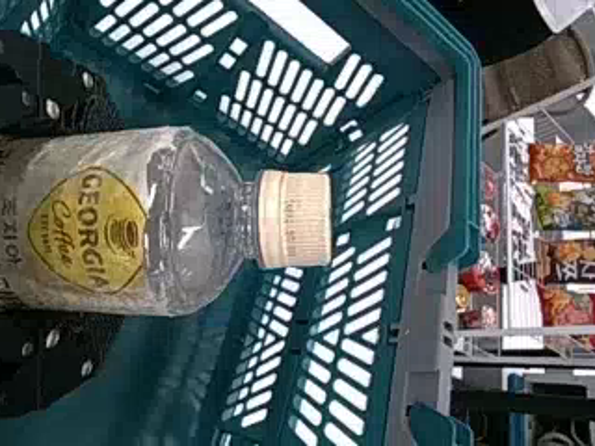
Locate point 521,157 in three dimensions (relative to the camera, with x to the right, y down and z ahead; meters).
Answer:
(0.726, -0.215, 1.353)

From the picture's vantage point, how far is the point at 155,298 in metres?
0.129

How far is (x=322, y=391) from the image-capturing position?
0.892 feet

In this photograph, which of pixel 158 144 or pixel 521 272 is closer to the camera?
pixel 158 144

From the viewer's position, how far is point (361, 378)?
9.93 inches

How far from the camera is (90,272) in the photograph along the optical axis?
0.126 m

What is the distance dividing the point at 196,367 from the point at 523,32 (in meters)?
1.265

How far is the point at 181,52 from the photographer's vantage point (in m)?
0.371

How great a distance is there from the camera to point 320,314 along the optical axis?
319 millimetres

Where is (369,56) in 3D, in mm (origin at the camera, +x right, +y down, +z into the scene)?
(57, -134, 328)

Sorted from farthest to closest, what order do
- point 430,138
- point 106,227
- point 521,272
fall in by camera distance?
point 521,272 → point 430,138 → point 106,227

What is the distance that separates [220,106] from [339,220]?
0.181 m

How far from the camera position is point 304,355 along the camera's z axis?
1.000ft

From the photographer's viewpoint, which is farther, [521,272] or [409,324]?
[521,272]

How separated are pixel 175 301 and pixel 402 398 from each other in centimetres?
14.5

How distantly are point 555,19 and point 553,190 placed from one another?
1.586ft

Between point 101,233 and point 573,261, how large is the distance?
1329mm

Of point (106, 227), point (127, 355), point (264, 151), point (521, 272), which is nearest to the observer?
point (106, 227)

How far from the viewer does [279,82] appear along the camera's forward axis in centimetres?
37.3

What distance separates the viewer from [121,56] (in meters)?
0.387

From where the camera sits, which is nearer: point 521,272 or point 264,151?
point 264,151

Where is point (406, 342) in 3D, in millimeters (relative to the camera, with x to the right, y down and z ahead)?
(61, 68, 234)
